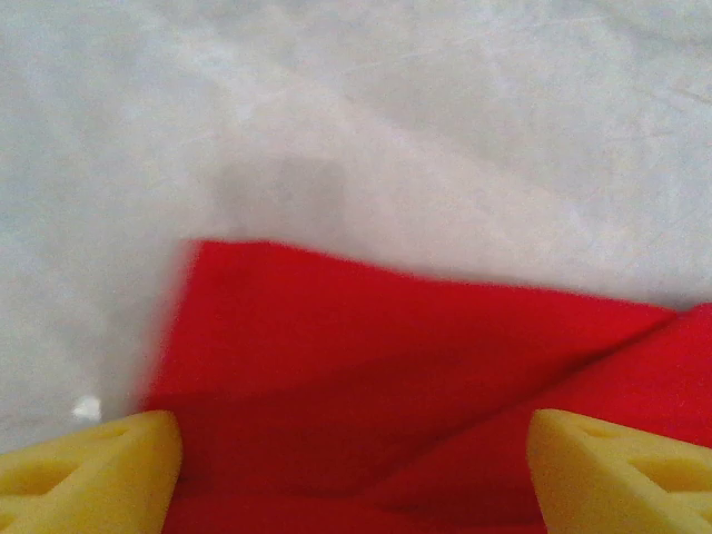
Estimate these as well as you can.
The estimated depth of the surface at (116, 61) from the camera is 8.8 cm.
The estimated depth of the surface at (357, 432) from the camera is 10.5 cm.
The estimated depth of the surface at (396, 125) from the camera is 9.9 cm.
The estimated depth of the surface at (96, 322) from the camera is 9.4 cm.
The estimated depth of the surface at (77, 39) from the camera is 8.6 cm.
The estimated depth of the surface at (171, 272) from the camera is 9.5 cm.
